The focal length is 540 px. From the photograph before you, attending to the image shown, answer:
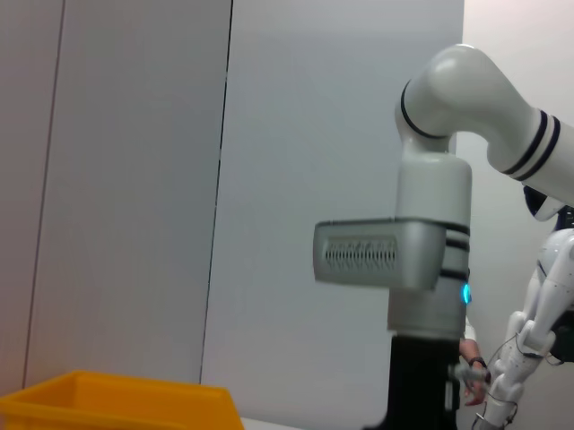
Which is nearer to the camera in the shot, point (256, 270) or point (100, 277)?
point (100, 277)

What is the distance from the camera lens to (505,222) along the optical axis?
2435 millimetres

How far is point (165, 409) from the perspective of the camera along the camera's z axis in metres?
0.612

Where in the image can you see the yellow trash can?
(117, 408)

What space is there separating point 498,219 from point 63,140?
2.201m

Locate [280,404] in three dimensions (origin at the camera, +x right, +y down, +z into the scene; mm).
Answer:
(-1, 310, 910)

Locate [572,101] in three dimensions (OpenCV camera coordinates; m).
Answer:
(1.394, -0.556, 2.638)

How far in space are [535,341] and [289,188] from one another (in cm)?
121.8

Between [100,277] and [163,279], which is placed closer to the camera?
[100,277]

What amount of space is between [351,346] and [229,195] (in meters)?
0.329

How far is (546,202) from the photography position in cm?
197.6

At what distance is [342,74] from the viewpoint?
0.923 meters

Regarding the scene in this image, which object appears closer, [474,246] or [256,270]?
[256,270]

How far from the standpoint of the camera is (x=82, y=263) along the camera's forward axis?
2.115ft

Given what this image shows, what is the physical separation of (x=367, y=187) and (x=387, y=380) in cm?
31.0

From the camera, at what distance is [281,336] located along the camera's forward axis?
0.917 metres

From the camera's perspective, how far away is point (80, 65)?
623 mm

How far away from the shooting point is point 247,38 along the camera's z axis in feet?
3.195
